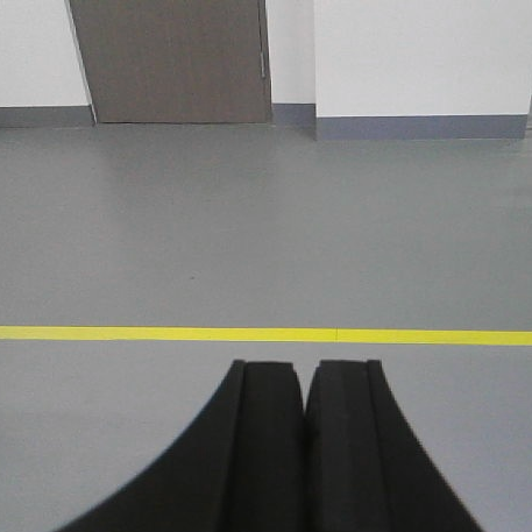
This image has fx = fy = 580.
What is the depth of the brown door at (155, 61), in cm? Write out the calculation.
True size ~ 90.5 cm
Edge pixels: (83, 61), (268, 61)
Size in pixels = 268 - 83 = 185 px
Depth = focal length * true size / size in pixels = 580 * 90.5 / 185 = 283.7 cm
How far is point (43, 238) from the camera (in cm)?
200.2
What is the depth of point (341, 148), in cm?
259.2
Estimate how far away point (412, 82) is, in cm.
254.5
